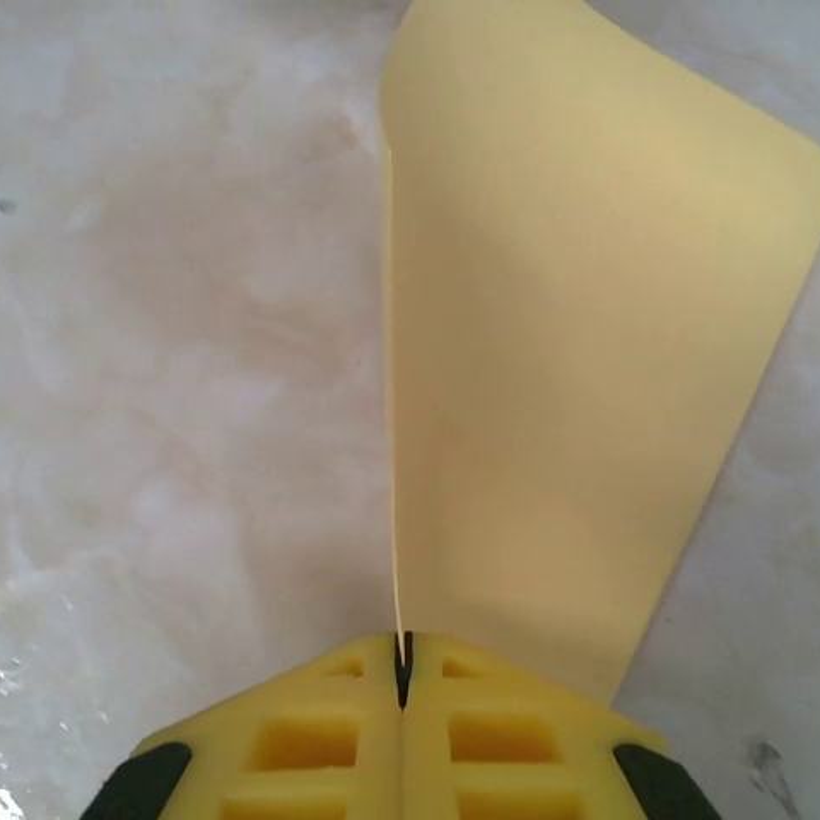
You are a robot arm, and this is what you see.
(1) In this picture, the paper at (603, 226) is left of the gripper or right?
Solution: right
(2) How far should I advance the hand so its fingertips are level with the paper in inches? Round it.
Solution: 3
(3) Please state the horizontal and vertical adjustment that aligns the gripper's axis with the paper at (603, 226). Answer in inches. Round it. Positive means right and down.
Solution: 2, -2
